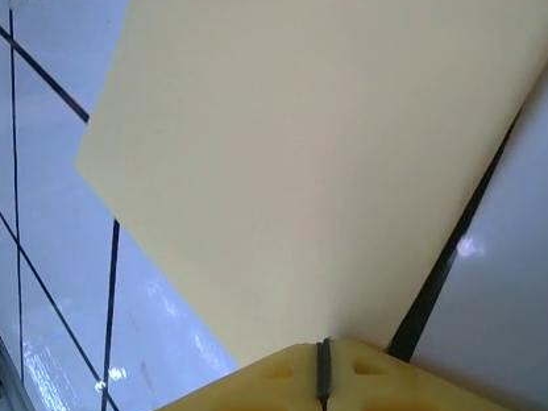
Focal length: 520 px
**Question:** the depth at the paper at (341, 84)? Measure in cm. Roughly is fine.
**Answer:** Maybe 8cm.

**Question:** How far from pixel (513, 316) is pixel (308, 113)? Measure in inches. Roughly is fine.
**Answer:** My estimate is 2in.

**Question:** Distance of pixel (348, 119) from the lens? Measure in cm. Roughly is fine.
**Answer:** Maybe 8cm.

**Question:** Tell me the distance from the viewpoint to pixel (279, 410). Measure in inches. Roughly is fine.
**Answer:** 3in or so.

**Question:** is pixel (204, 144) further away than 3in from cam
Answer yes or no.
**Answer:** yes

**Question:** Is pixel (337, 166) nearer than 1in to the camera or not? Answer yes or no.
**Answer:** no

